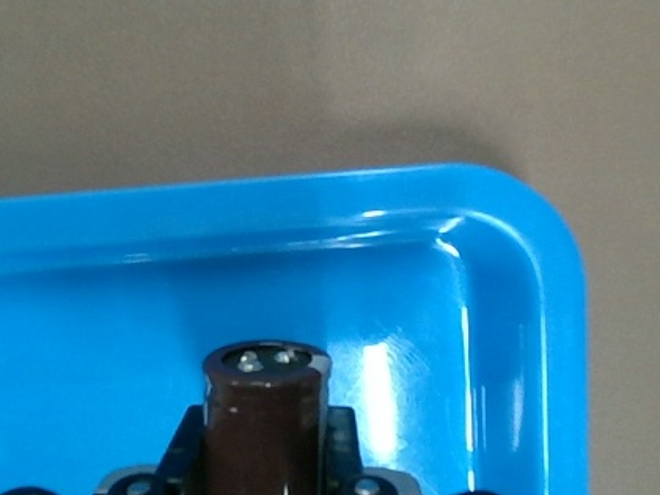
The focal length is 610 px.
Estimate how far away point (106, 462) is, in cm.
19.8
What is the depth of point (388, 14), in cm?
18.1
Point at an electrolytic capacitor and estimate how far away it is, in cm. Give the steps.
Position in the image: (263, 469)
Endpoints: (204, 470), (323, 474)
Size in the image = sqrt((323 - 204)^2 + (474 - 470)^2) = 119 px
Physical size: about 2.6 cm
Depth = focal length * physical size / size in the image = 610 * 2.6 / 119 = 13.3 cm
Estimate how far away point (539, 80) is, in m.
0.18
